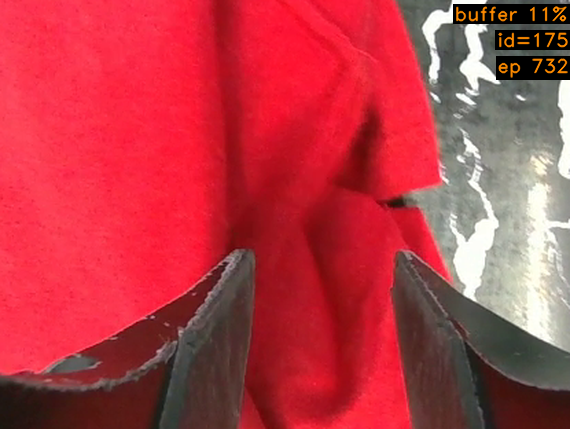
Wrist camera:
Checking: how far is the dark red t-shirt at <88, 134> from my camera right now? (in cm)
I'd estimate 17.0 centimeters.
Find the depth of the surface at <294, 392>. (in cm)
That's 18.4 centimeters.
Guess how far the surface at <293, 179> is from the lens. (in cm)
The surface at <293, 179> sits about 18.6 centimeters away.
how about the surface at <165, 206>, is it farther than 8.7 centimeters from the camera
yes
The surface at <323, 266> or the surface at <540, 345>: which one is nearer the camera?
That's the surface at <540, 345>.
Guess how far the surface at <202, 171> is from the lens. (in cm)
About 17.2 centimeters from the camera.
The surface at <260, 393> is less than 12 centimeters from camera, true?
no
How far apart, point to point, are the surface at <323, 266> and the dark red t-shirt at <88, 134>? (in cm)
It's about 8.8 centimeters.
